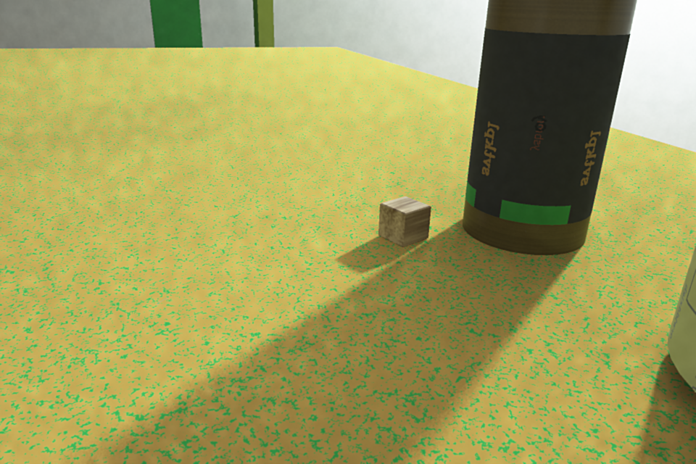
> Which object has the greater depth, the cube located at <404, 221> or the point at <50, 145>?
The point at <50, 145>.
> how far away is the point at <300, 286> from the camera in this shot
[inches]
8.4 in.
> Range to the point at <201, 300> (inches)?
8.0 in.
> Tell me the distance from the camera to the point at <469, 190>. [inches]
10.3 in.
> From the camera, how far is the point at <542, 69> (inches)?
8.5 in.
